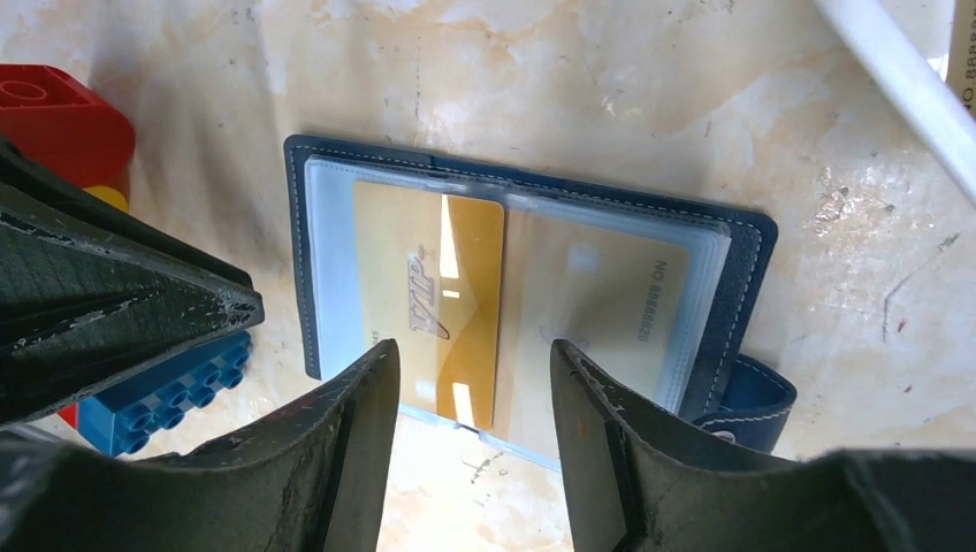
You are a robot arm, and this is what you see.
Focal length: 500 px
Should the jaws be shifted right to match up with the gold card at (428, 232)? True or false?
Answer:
False
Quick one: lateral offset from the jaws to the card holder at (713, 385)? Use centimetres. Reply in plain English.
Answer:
7.0 cm right, approximately.
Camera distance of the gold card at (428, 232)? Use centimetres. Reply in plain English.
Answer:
It's about 16.4 cm away.
